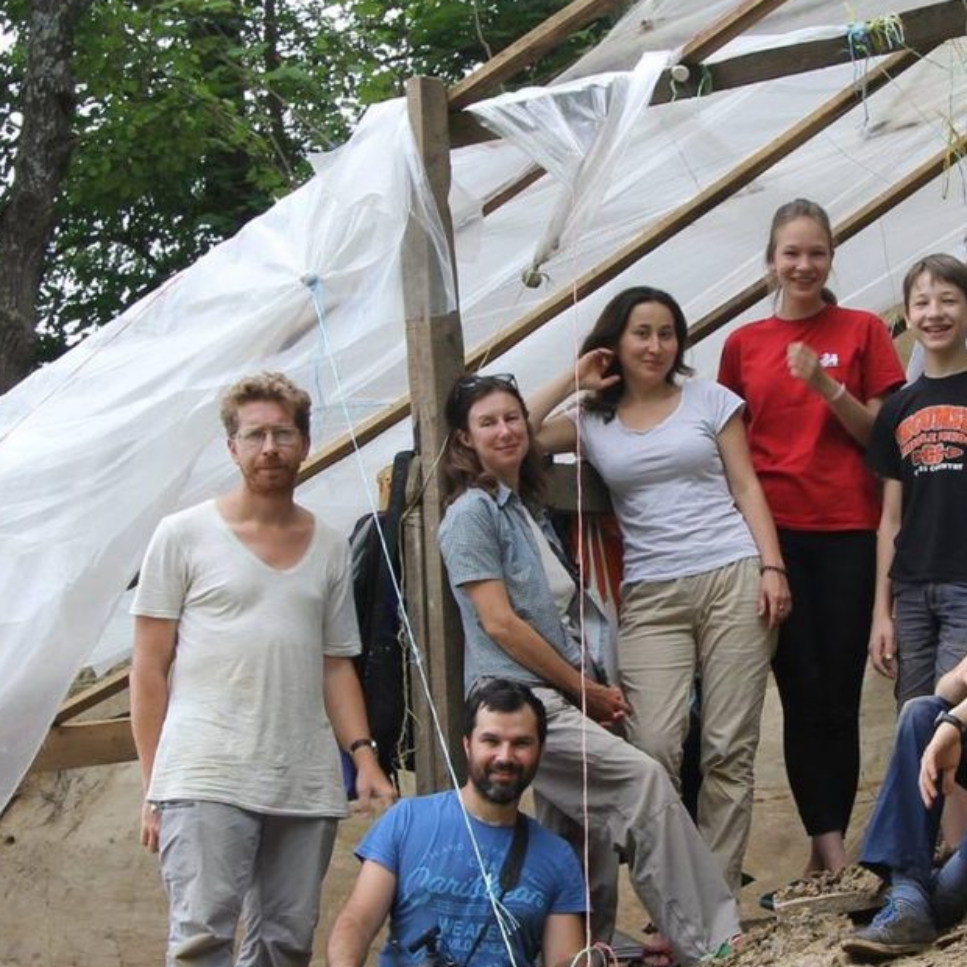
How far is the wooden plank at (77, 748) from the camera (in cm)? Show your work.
Endpoints: (31, 765), (136, 751)
Physical size ≈ 29.9 cm
Size in pixels = sqrt((136 - 31)^2 + (765 - 751)^2) = 106 px
Focal length ≈ 2440 px
Distance from the camera = focal length * physical size / size in pixels = 2440 * 29.9 / 106 = 688.3 cm
